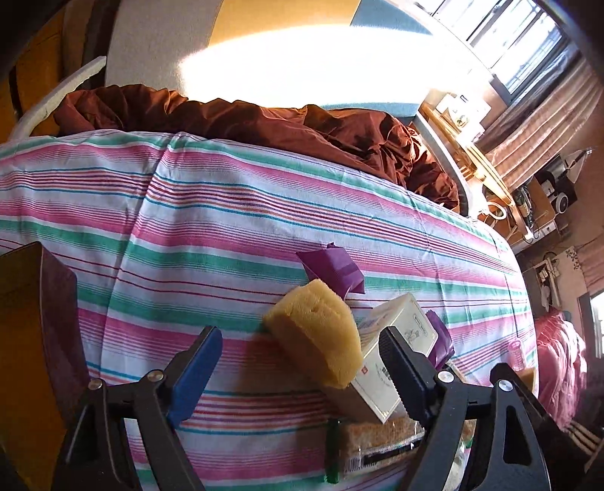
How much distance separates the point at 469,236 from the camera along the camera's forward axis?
371mm

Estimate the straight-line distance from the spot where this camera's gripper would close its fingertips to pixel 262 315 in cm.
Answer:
5.1

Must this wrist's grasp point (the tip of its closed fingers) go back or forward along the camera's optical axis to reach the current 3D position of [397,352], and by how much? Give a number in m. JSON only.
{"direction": "back", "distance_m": 0.042}

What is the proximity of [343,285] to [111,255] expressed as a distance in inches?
7.37

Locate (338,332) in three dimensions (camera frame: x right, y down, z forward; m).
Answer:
(0.021, 0.036, 0.120)

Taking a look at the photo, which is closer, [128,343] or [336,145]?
[128,343]

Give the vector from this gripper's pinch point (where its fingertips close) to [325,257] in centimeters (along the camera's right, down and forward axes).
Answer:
(1.9, -4.0, 4.4)

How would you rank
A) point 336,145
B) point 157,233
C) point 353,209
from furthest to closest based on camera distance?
1. point 336,145
2. point 353,209
3. point 157,233

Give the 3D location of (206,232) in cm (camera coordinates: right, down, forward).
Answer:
(-7.8, -2.6, 18.0)

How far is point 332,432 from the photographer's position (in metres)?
0.146

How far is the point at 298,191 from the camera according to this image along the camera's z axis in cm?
23.9

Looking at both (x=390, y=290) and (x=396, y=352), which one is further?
(x=390, y=290)

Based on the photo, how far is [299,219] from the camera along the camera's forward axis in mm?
224

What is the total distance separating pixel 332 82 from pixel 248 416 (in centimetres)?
81.0

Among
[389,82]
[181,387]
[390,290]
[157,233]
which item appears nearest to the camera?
[181,387]

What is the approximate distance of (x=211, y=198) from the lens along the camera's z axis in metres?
0.196

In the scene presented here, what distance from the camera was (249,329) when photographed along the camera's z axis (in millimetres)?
164

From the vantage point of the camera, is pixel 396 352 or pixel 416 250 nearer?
pixel 396 352

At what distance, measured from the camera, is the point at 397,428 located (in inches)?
5.94

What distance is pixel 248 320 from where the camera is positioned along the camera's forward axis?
0.166 metres

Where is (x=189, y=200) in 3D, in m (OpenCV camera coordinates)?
(-0.101, -0.059, 0.189)

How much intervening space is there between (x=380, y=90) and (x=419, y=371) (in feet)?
2.728

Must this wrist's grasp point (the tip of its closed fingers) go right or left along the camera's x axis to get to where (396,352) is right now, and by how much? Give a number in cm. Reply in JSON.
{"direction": "right", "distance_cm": 4.2}

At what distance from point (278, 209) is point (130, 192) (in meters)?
0.147

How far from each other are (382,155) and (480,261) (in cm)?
29.2

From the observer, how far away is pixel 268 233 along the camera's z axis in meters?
0.204

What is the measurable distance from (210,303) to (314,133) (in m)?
0.259
